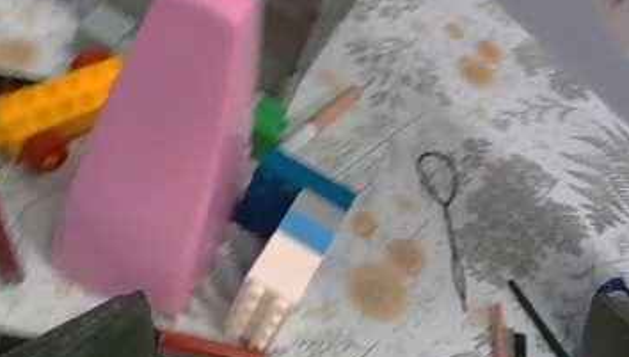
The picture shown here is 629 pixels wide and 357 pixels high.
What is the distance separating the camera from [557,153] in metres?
0.680

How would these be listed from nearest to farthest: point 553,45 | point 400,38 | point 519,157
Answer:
point 519,157 < point 400,38 < point 553,45

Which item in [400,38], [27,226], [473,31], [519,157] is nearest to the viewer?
[27,226]

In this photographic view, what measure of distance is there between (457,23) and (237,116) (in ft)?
1.364

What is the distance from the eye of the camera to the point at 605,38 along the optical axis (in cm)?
80.7

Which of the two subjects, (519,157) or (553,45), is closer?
(519,157)

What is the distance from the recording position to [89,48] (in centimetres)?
54.6

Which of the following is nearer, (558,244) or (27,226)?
(27,226)

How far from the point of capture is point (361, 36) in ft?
2.265

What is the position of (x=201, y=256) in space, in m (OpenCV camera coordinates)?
(-0.063, 0.045, 0.444)

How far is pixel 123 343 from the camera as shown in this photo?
133 mm

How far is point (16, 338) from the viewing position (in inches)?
16.56

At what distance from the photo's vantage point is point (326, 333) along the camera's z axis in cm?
49.1

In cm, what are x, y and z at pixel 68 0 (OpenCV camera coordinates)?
(-18.4, -13.3, 60.1)

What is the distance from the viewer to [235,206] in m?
0.506

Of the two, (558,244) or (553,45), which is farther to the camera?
(553,45)

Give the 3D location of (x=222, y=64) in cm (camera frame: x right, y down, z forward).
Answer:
(-4.1, -5.2, 35.7)

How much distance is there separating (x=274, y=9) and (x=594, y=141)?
1.178ft

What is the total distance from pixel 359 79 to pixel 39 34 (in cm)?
24.9

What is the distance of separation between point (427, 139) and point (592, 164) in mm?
171

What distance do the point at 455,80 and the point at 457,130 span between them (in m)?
0.062

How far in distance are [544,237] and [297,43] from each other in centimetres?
25.6

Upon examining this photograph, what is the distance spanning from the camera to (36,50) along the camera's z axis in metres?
0.562
